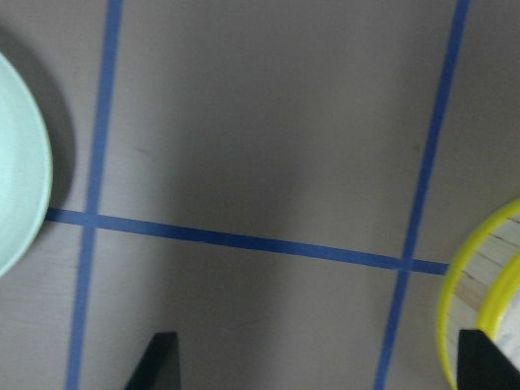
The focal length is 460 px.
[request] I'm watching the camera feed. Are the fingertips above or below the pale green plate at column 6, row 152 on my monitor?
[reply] In the photo, the fingertips are below the pale green plate at column 6, row 152.
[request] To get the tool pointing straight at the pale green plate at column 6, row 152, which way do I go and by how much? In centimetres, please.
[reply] Just 20.0 cm to the left and 5.9 cm up.
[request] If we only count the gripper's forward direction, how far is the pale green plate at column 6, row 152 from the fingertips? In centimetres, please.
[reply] That'd be 16.0 cm.
